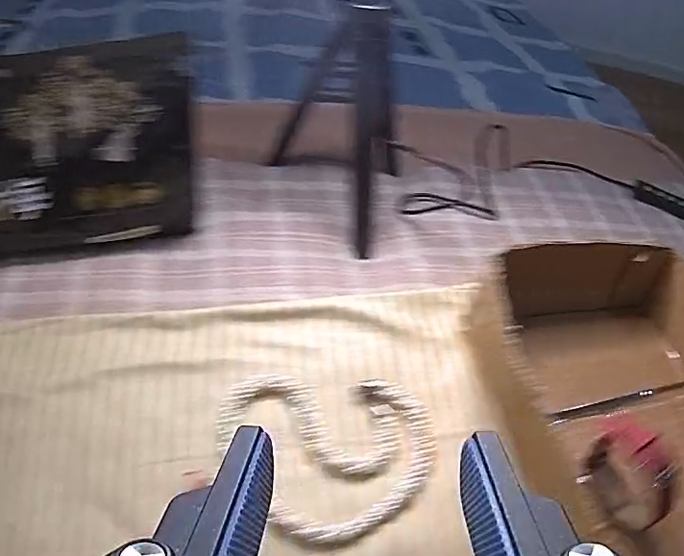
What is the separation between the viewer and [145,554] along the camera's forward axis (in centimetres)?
7.6

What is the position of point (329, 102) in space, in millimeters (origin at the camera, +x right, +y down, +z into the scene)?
(-14, -190, 622)

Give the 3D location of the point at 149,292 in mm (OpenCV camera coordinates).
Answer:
(-126, 9, 375)

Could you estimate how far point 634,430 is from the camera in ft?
0.892

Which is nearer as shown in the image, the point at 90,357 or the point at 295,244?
the point at 90,357

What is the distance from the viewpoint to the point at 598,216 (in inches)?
20.24

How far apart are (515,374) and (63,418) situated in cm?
24.5

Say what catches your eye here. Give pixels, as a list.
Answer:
- pearl necklace (346,466)

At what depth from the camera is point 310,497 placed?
0.289m

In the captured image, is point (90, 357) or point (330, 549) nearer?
point (330, 549)

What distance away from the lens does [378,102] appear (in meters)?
0.397

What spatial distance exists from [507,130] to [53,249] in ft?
1.503

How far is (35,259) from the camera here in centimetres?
37.9

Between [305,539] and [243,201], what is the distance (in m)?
0.269

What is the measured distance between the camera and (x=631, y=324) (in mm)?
403

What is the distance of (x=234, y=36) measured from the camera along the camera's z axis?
728mm

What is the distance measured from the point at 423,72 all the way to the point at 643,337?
1.510ft

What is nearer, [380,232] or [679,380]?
[679,380]
